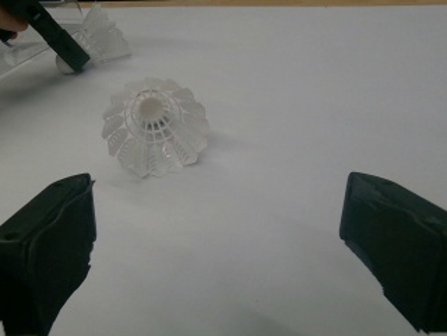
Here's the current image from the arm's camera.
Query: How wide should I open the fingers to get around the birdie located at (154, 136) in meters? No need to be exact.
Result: 0.07 meters.
